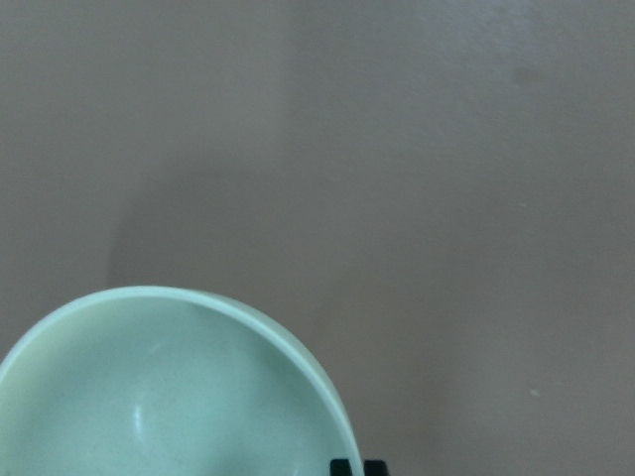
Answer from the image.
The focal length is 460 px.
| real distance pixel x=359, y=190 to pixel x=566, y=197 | 0.10 m |
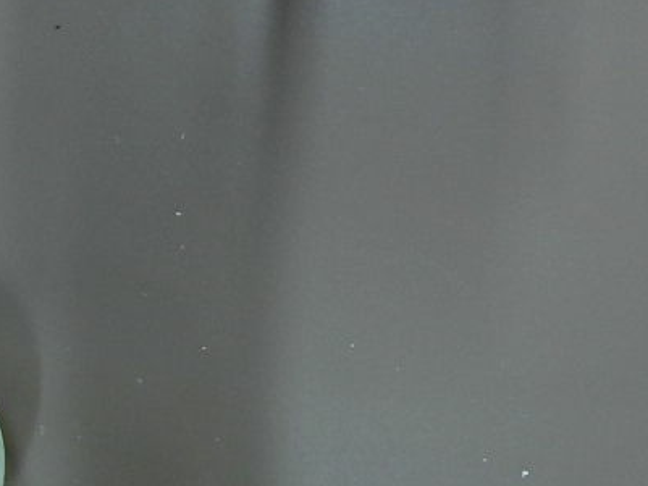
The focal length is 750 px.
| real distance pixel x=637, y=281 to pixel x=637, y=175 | 0.05 m |
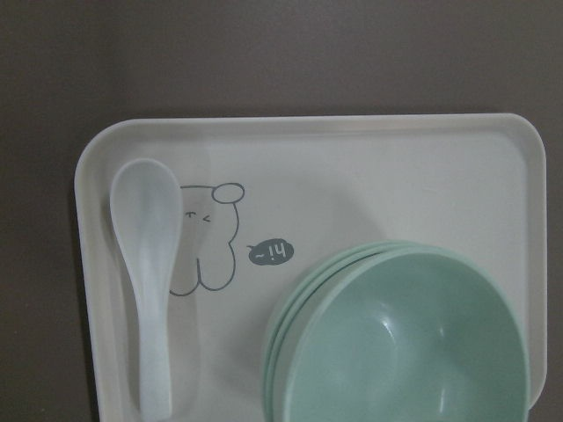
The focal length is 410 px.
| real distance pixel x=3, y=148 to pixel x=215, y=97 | 0.11 m |
